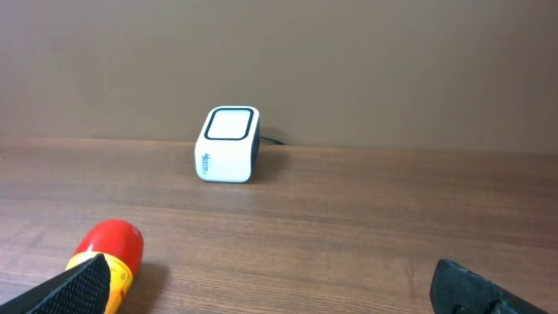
Query: Splitting the image with a vertical line between the white barcode scanner and the red-and-yellow bottle near [114, 239], is the red-and-yellow bottle near [114, 239] in the left or right part?
Result: left
Query: Cutting the photo along a vertical line between the red-and-yellow bottle near [114, 239] and the white barcode scanner, which half, left or right, would the white barcode scanner end up in?
Result: right
Query: Were the photo printed and hung upside down on a wall, which of the red-and-yellow bottle near [114, 239] or the white barcode scanner would be seen nearer the ceiling?
Result: the red-and-yellow bottle
Query: If a second camera were placed far out along the first camera's view direction, facing back at it, which object would it see as more distant, the white barcode scanner or the red-and-yellow bottle near [114, 239]?
Result: the red-and-yellow bottle
